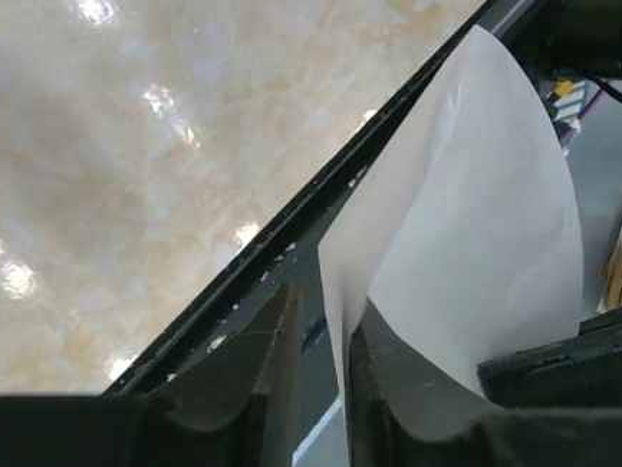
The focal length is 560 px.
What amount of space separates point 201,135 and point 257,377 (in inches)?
7.47

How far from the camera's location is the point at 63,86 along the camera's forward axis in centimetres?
21.4

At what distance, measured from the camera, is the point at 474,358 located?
0.150 metres

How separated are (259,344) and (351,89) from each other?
9.35 inches

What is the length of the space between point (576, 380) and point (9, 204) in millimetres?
200

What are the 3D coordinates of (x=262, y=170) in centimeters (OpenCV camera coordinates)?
(-2.5, -3.2, 28.9)

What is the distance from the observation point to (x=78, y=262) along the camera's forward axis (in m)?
0.236

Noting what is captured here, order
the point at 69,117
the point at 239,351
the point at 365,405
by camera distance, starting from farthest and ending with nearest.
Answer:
the point at 69,117
the point at 239,351
the point at 365,405

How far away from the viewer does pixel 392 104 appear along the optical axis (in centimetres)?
34.2

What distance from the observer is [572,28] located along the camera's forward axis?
1.315 feet

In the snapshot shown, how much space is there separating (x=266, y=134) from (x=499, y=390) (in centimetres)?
18.1

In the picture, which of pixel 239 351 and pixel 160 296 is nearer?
pixel 239 351

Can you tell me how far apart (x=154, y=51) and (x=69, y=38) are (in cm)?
3.5

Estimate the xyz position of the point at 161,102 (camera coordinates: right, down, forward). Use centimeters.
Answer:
(-6.4, -5.6, 24.2)

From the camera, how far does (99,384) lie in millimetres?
259

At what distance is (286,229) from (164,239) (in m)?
0.074

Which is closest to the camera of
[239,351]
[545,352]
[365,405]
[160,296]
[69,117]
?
[365,405]

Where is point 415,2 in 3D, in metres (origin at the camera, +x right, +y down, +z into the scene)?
(0.062, -0.137, 0.331)

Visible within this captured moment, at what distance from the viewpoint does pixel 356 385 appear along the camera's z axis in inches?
3.47

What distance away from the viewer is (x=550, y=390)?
0.137 meters

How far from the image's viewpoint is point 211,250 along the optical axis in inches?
11.06

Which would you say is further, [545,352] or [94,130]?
[94,130]

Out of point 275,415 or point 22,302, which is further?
point 22,302
